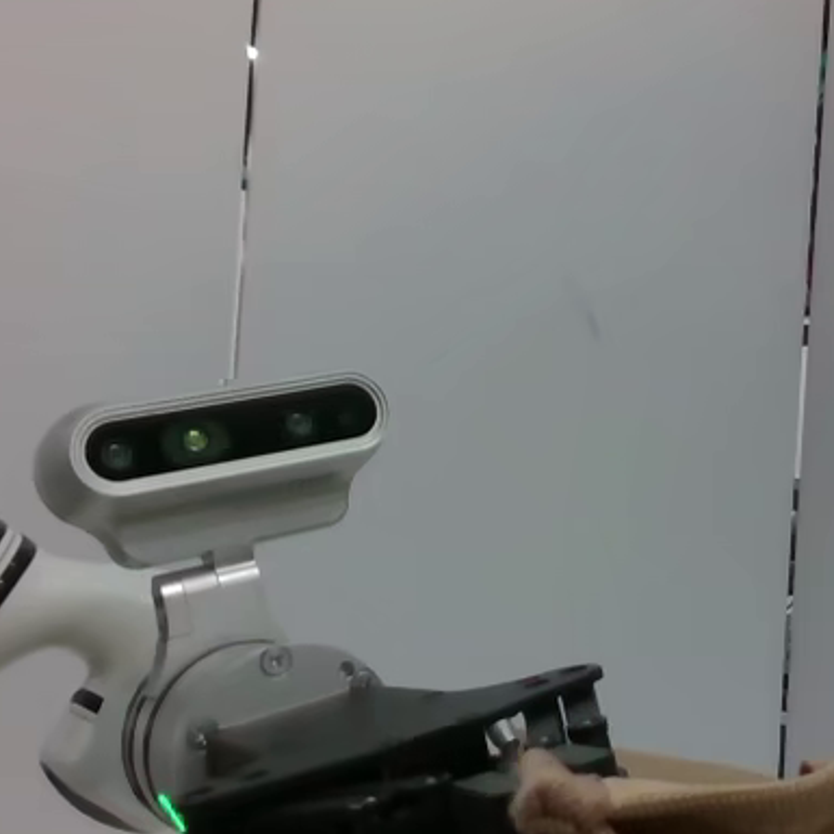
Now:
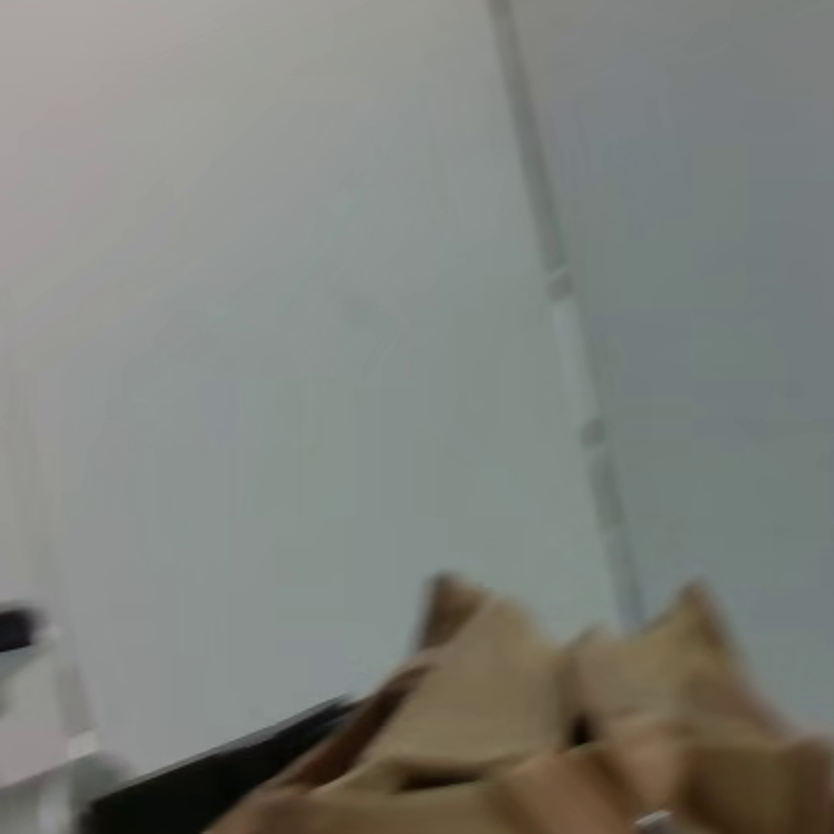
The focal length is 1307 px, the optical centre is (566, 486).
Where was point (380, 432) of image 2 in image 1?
[596, 446]
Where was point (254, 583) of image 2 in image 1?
[435, 567]
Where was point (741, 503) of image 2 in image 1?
out of view
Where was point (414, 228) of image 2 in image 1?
[683, 248]
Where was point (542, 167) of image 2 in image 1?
[831, 213]
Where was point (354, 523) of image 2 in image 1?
[547, 531]
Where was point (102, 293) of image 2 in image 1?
[363, 247]
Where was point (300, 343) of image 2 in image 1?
[539, 339]
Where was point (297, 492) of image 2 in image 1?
[499, 487]
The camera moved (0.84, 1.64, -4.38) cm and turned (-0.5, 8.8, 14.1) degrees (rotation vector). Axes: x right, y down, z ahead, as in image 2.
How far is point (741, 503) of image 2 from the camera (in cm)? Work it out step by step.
Match in image 1: out of view, so can't triangulate
Depth: about 85.2 cm
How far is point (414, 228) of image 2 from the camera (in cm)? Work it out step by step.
Match in image 1: (683, 248)
Lens distortion: small
Without the rotation = (683, 248) rotated by (0.5, -8.8, -14.1) degrees = (421, 239)
Parallax in y = 239 - 228 = 11 px
Pixels from centre = 239 - 486 = -247 px
Depth = (focal length * move down - pixels from centre * move ahead) / parallax = (1307 * 1.64 - (-247) * (-4.38)) / 11 = (2143.48 - 1081.86) / 11 = 1061.62 / 11 = 96.5 cm
